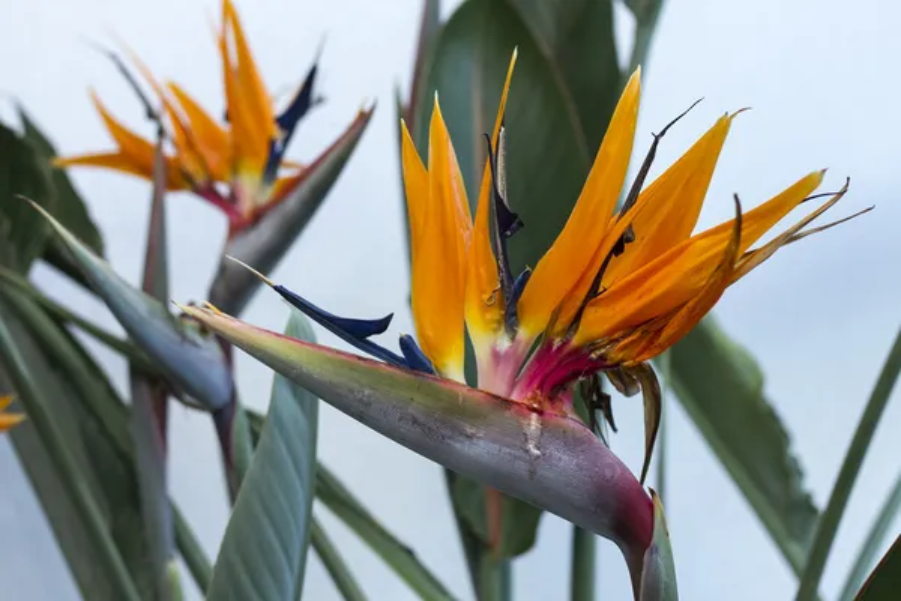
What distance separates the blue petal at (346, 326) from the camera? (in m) In this image, the depth of the blue petal at (346, 326) is roughly 0.479m.
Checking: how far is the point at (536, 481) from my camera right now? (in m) The depth of the point at (536, 481) is 0.444m.
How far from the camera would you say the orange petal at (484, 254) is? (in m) The camera depth at the orange petal at (484, 254) is 0.492m.
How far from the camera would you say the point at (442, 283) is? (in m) Judging by eye, the point at (442, 283) is 0.483m from the camera.
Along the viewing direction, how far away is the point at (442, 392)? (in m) The estimated depth of the point at (442, 392) from the camera is 0.450m.
